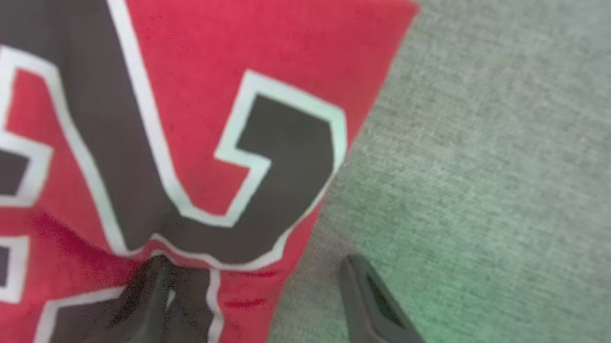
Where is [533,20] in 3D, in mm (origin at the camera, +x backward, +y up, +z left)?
(-107, 35, -52)

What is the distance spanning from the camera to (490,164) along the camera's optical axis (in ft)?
0.343

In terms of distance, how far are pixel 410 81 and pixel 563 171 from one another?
0.136 ft

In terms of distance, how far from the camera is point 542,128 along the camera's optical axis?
0.107 m

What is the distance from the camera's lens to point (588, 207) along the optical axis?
0.354 feet

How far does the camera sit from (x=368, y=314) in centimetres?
8.6

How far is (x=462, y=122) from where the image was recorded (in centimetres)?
10.4

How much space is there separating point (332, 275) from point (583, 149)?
0.065m

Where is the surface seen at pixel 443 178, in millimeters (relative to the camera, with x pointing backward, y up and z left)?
(-103, -2, -31)

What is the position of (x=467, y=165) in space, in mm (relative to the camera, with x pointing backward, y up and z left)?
(-104, 1, -37)

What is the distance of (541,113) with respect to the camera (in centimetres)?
10.7

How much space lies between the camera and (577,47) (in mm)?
108

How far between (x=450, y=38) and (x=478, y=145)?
25 millimetres

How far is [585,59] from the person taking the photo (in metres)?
0.109

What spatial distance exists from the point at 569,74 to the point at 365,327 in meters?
0.076

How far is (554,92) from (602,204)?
0.029m

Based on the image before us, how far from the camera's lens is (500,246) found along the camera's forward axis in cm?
10.5

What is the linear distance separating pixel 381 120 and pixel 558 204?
0.046 metres
